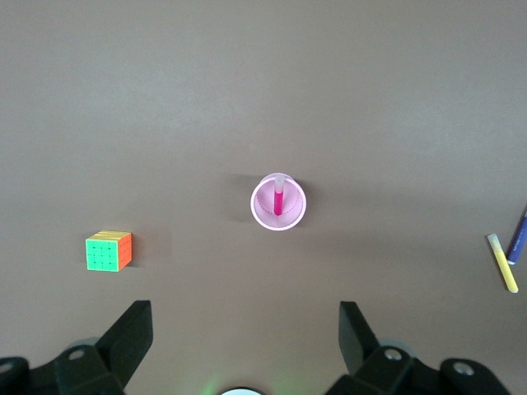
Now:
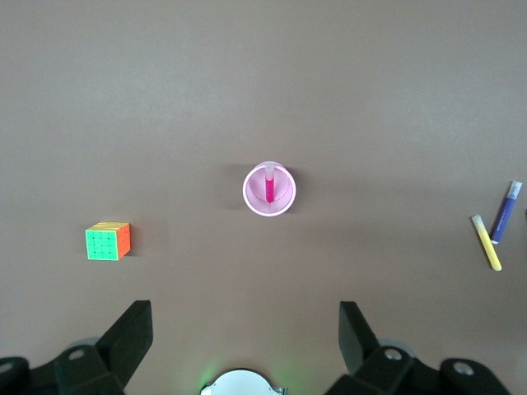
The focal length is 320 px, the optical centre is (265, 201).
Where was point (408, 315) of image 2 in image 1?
[418, 336]
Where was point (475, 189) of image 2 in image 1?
[491, 207]
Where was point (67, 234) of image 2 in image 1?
[67, 242]
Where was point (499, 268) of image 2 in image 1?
[515, 290]
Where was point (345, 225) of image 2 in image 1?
[355, 241]
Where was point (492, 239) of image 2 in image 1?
[508, 259]
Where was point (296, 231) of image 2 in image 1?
[304, 246]
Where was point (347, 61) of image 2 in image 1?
[361, 72]
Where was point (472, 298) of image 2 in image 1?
[486, 320]
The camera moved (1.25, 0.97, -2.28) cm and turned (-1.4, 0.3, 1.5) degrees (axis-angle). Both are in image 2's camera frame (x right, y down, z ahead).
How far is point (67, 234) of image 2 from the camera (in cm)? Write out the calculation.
In image 1: (67, 242)
Lens distortion: small
With the camera's turn undone = (67, 242) rotated by (1.4, -0.3, -1.5) degrees = (66, 239)
Shift in y = 239 - 234 = 5 px, too small to triangulate
Depth by eye ≈ 66.6 cm
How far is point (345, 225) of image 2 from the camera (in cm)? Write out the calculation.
In image 1: (355, 241)
Lens distortion: small
With the camera's turn undone = (355, 241) rotated by (1.4, -0.3, -1.5) degrees = (354, 231)
Shift in x = 354 - 345 = 9 px, too small to triangulate
Depth by eye ≈ 65.7 cm
